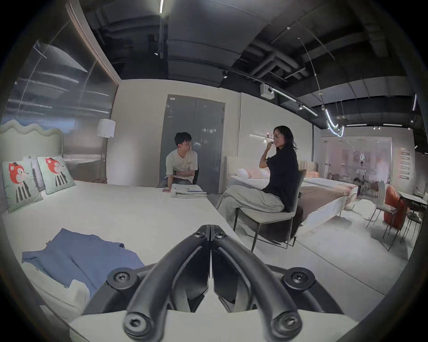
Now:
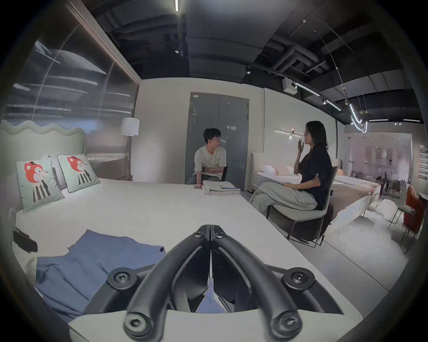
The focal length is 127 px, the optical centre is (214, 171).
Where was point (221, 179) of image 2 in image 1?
[192, 182]
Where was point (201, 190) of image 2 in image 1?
[169, 193]
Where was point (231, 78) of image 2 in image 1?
[209, 82]
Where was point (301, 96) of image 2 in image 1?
[278, 102]
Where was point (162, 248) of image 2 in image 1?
[121, 244]
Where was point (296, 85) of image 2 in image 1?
[273, 91]
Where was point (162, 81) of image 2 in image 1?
[141, 83]
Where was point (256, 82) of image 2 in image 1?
[233, 86]
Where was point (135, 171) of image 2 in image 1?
[110, 173]
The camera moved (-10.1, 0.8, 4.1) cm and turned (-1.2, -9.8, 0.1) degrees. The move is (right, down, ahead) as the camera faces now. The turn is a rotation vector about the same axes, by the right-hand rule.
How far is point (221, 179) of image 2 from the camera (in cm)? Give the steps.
Match in image 1: (192, 182)
Lens distortion: small
Corrected for the turn = (192, 182) rotated by (1.2, 9.8, -0.1) degrees = (214, 179)
Shift in x = 214 − 221 = -7 px, too small to triangulate
Depth ≈ 181.8 cm
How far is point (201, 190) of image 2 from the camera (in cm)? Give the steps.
Match in image 1: (169, 193)
Lens distortion: small
Corrected for the turn = (169, 193) rotated by (1.2, 9.8, -0.1) degrees = (192, 189)
Shift in x = 192 − 201 = -9 px, too small to triangulate
Depth ≈ 111.7 cm
